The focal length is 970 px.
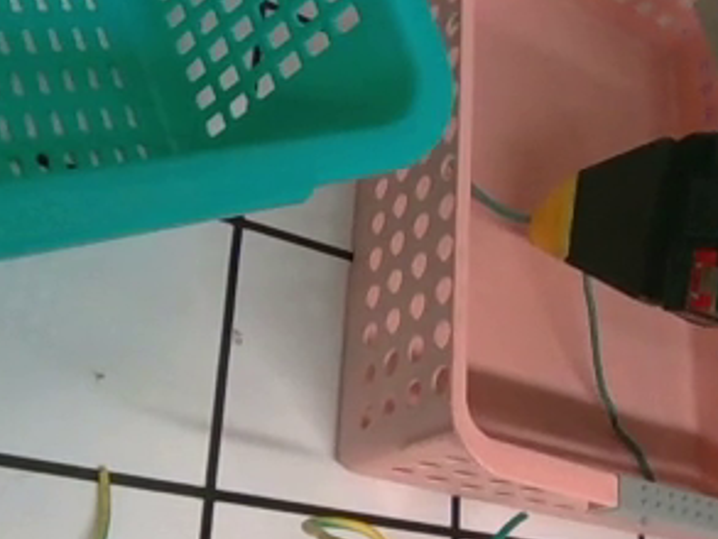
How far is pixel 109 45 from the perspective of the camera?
350 millimetres

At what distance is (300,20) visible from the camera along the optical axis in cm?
32.2

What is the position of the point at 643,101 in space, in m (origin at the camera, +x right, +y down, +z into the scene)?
(0.148, -0.087, 0.507)

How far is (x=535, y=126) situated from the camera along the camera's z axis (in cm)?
45.7

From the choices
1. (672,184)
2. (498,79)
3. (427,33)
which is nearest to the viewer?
(427,33)

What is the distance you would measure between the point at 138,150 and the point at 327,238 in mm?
78

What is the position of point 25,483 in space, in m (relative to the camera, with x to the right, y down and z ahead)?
(-0.098, 0.064, 0.285)

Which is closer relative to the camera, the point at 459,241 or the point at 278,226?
the point at 459,241

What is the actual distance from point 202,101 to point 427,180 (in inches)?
3.29

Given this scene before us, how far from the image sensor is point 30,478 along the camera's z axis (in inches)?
11.28

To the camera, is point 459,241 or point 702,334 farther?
point 702,334

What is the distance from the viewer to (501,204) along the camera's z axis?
0.421m

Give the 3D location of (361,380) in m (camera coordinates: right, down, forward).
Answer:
(0.001, 0.039, 0.339)

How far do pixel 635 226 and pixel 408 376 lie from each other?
0.350ft

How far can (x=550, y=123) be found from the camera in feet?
1.519

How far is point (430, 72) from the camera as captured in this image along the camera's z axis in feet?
0.923

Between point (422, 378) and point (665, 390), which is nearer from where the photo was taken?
point (422, 378)

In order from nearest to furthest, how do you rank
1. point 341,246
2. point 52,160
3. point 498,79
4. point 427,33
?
point 427,33 → point 52,160 → point 341,246 → point 498,79

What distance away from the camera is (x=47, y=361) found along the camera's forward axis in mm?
302

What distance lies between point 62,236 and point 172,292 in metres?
0.125

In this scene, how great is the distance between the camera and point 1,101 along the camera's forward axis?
321 mm

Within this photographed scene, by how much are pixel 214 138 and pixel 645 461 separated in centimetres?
23.2

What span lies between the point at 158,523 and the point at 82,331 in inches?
2.57
